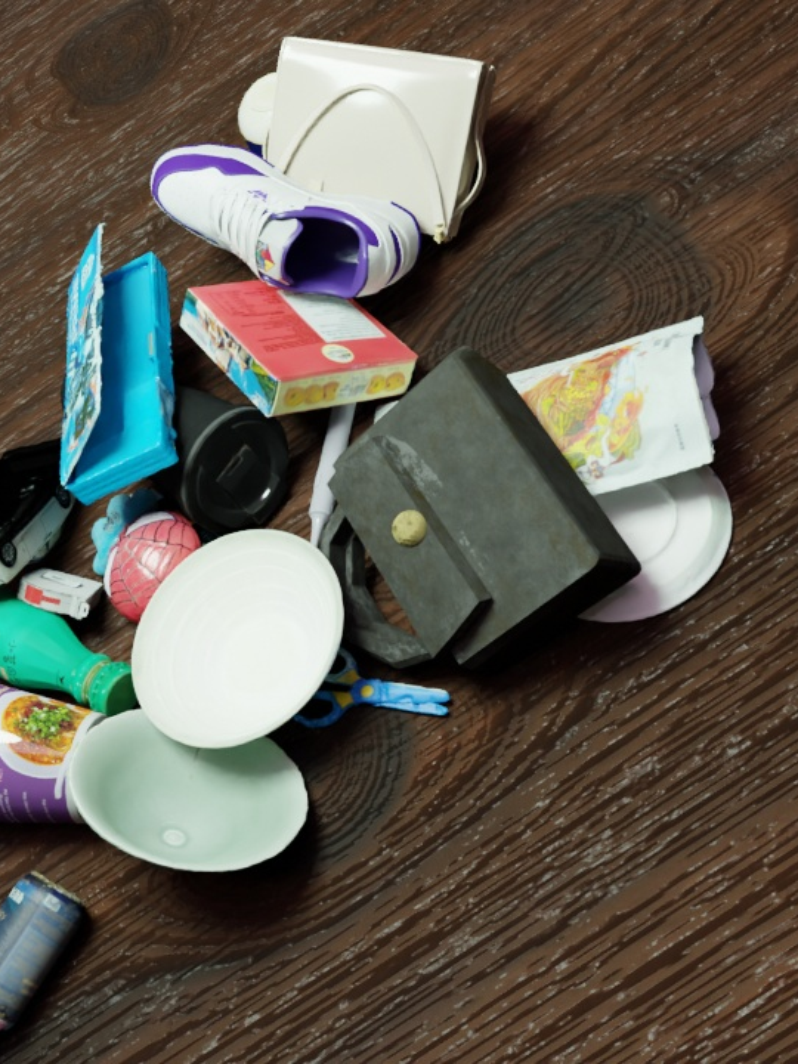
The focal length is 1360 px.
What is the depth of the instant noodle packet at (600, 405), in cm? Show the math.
Endpoints: (506, 377), (702, 318)
Physical size ≈ 15.4 cm
Size in pixels = √((702 - 506)² + (377 - 318)²) = 205 px
Distance from the camera = focal length × physical size / size in pixels = 1360 × 15.4 / 205 = 102.2 cm
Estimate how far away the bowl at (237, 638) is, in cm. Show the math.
Endpoints: (237, 531), (237, 746)
Physical size ≈ 16.1 cm
Size in pixels = 746 - 531 = 215 px
Distance from the camera = focal length × physical size / size in pixels = 1360 × 16.1 / 215 = 101.8 cm
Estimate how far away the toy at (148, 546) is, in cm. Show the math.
Endpoints: (182, 514), (110, 602)
Physical size ≈ 9.3 cm
Size in pixels = √((182 - 110)² + (602 - 514)²) = 114 px
Distance from the camera = focal length × physical size / size in pixels = 1360 × 9.3 / 114 = 110.9 cm
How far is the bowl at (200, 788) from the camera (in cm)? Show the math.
Endpoints: (67, 771), (305, 822)
Physical size ≈ 17.4 cm
Size in pixels = √((305 - 67)² + (822 - 771)²) = 243 px
Distance from the camera = focal length × physical size / size in pixels = 1360 × 17.4 / 243 = 97.4 cm
